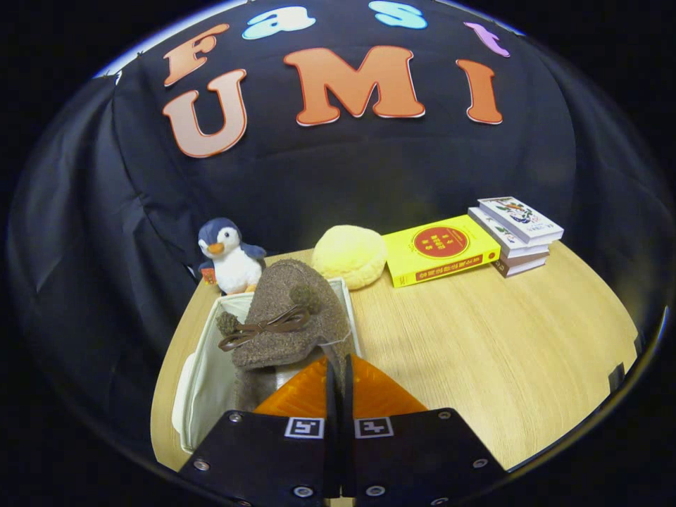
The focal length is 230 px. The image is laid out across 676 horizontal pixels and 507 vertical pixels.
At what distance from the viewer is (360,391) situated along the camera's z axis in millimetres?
93

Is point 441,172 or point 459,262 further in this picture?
point 441,172

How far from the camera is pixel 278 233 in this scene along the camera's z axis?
751mm

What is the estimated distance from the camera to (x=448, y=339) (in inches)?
13.66

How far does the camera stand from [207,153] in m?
0.579

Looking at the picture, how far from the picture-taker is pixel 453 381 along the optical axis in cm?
27.1

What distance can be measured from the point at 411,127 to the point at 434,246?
1.301 feet

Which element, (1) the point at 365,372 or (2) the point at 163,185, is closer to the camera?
(1) the point at 365,372

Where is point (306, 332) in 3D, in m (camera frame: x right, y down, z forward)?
(-0.021, 0.059, 0.143)

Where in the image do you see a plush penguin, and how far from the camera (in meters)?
[229,257], 0.484 meters

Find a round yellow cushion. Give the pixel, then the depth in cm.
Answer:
(349, 255), 44.5 cm

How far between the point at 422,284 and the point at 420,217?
32.2 centimetres

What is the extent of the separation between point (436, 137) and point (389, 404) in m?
0.727

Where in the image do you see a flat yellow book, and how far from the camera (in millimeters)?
[439,251], 489 millimeters

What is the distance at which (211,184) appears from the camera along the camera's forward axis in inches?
25.48

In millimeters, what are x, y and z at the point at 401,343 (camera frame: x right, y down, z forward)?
(110, 178, 364)

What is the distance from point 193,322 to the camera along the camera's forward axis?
49.7 centimetres

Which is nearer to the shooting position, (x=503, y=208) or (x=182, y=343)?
(x=182, y=343)

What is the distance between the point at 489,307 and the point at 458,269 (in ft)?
0.403

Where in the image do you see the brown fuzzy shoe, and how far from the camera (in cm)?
(285, 323), 14.6 cm

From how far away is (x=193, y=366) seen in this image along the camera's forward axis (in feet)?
0.654

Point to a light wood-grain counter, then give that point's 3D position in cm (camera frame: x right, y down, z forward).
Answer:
[483, 339], at (25.8, 17.1, 32.3)
